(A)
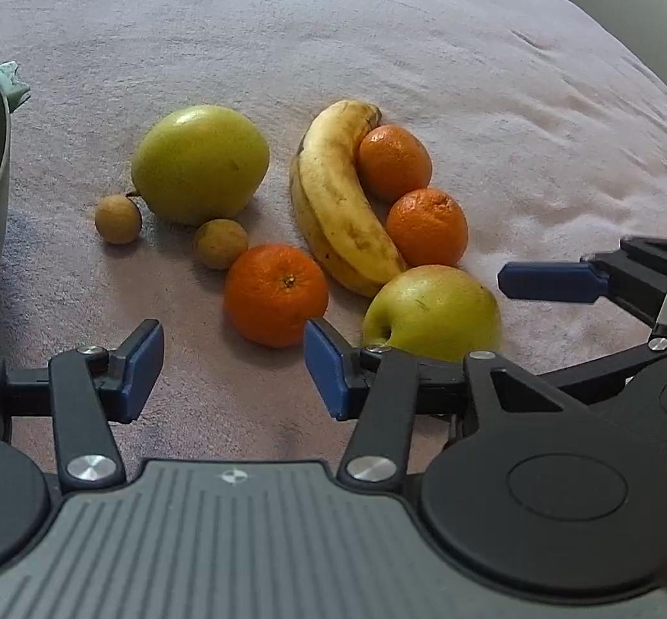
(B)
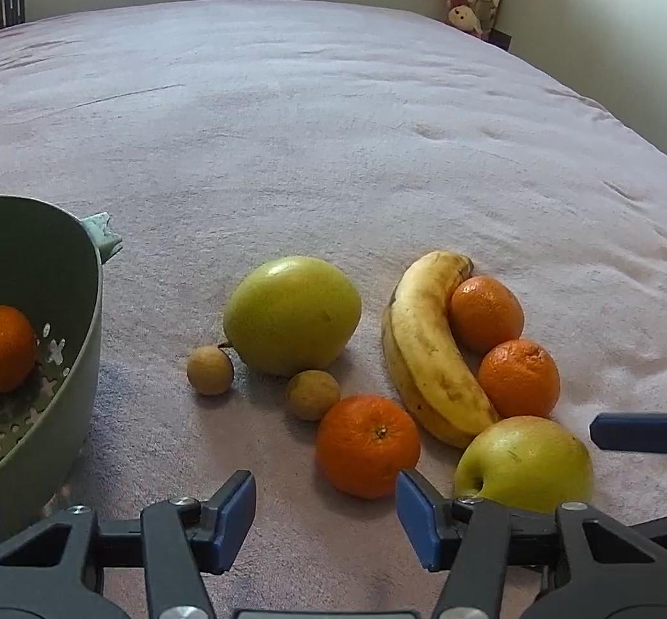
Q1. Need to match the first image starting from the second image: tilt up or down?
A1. down

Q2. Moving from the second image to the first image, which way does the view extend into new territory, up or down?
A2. down

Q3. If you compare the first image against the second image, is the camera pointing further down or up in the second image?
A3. up

